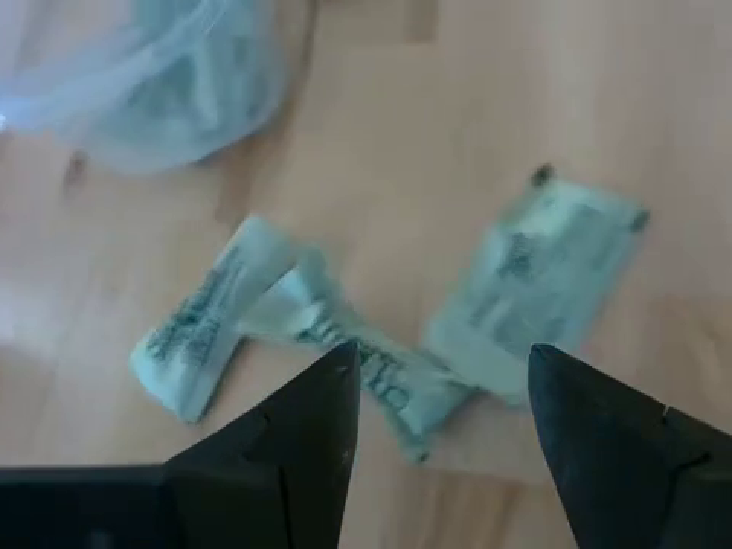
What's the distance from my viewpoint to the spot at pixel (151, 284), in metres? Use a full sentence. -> The distance from the camera to the spot at pixel (151, 284) is 0.161 metres.
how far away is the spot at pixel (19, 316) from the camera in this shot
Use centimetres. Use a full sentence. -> In camera coordinates, the spot at pixel (19, 316) has a depth of 17.2 centimetres.
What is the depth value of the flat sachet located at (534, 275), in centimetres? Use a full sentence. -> From the viewpoint of this photo, the flat sachet located at (534, 275) is 12.5 centimetres away.
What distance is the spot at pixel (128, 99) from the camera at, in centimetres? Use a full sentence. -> The distance between the lens and the spot at pixel (128, 99) is 13.5 centimetres.
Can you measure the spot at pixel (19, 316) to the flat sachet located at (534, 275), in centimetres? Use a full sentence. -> In the real scene, the spot at pixel (19, 316) and the flat sachet located at (534, 275) are separated by 16.7 centimetres, point to point.
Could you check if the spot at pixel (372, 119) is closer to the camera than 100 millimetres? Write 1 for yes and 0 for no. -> 0
